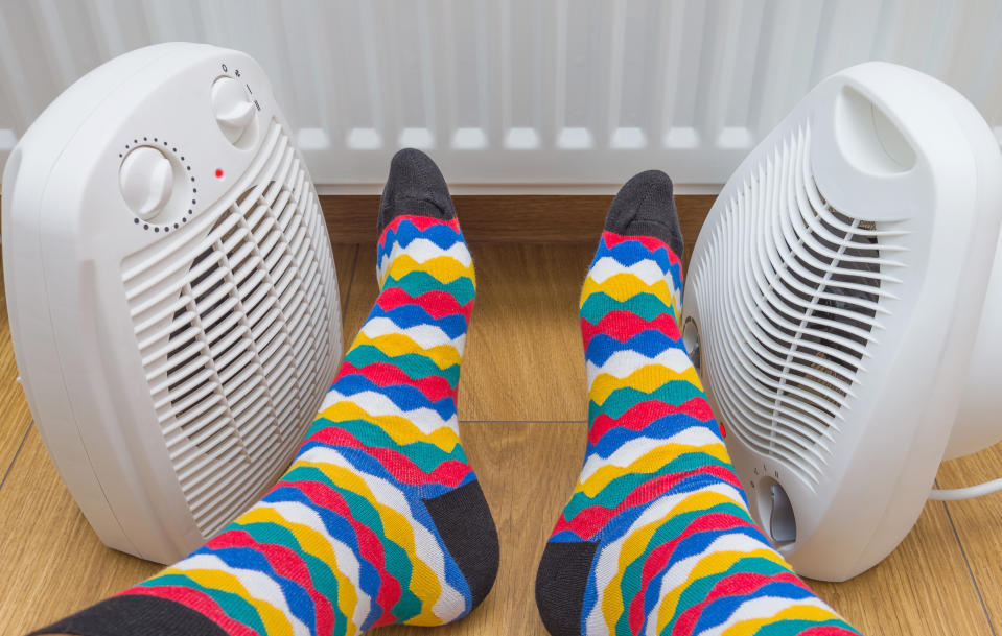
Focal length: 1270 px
**Question:** Any idea how far the heater rotary dial at x=146, y=181 is from pixel x=577, y=143 (cm)? Roughly is fine.
**Answer:** approx. 33cm

**Question:** Which is closest to the camera between pixel x=111, y=275 and pixel x=577, y=143?
**Answer:** pixel x=111, y=275

**Question:** Say the depth of the heater rotary dial at x=146, y=181. I need it in cm. Roughly is fine.
**Answer:** approx. 69cm

**Question:** Camera distance of pixel x=666, y=518 (cm)? Roughly is fine.
**Answer:** approx. 74cm

**Question:** Could you estimate how far pixel x=800, y=324 is from the camera (cm)? Roughly is fine.
**Answer:** approx. 76cm

**Question:** Judging from the image, how far is pixel x=800, y=324 from pixel x=111, y=275 (cm)? Roughly is fine.
**Answer:** approx. 40cm

